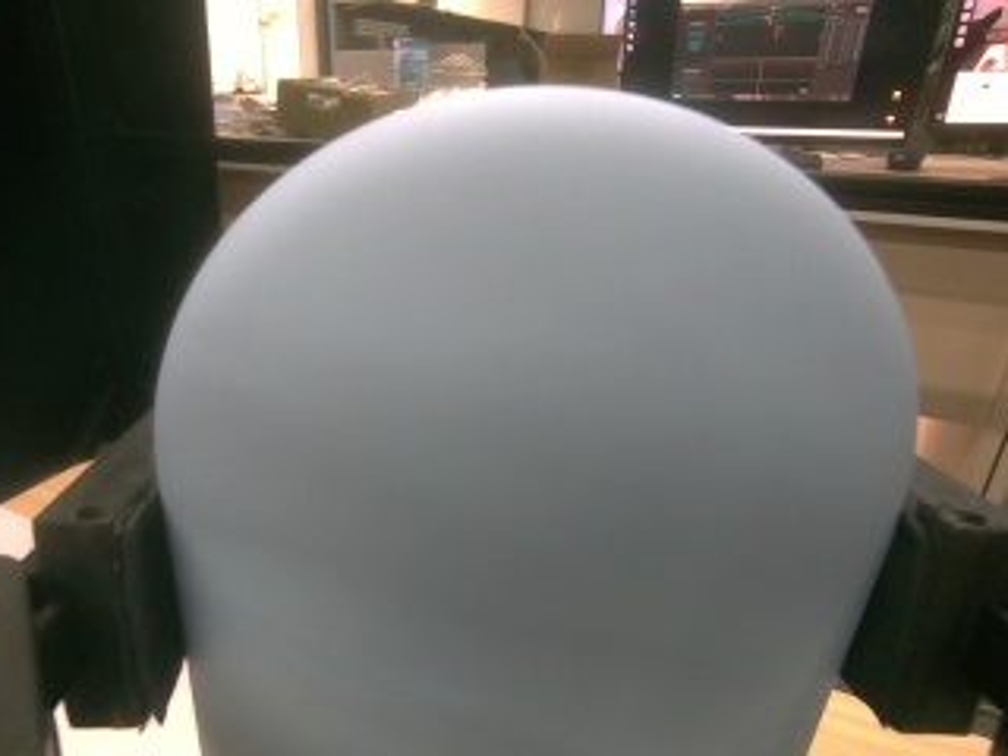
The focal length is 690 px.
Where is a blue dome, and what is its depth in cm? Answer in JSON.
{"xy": [537, 392], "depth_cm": 6.0}
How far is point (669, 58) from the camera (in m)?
1.540
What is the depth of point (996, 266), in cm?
114.5
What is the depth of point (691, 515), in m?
0.061
